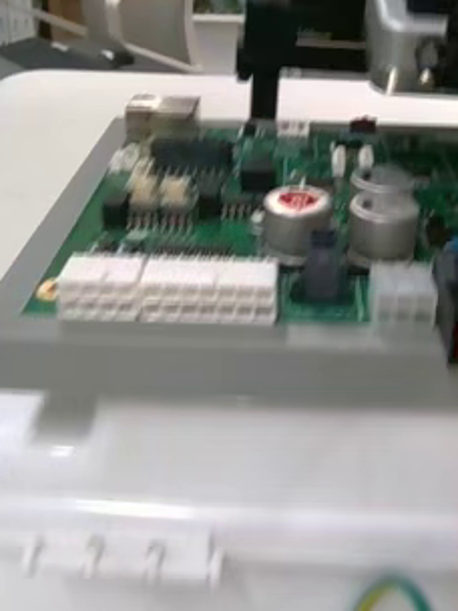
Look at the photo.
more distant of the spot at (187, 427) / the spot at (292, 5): The spot at (292, 5)
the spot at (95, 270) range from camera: 0.20 meters
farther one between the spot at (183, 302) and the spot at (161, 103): The spot at (161, 103)
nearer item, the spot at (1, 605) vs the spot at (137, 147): The spot at (1, 605)
